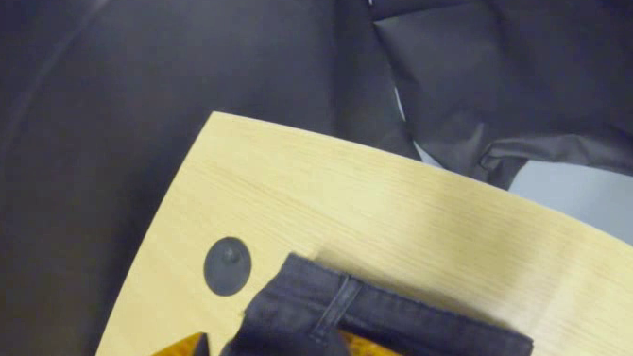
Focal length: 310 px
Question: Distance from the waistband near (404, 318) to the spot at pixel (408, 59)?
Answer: about 651 millimetres

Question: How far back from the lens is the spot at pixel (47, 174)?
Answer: about 223 millimetres

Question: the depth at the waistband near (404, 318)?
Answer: about 146 millimetres

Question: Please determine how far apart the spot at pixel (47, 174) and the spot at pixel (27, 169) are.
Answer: about 25 millimetres

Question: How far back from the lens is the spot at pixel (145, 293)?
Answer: about 290 millimetres

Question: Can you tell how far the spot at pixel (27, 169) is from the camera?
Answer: about 203 millimetres

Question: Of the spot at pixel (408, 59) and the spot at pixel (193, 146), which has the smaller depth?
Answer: the spot at pixel (193, 146)

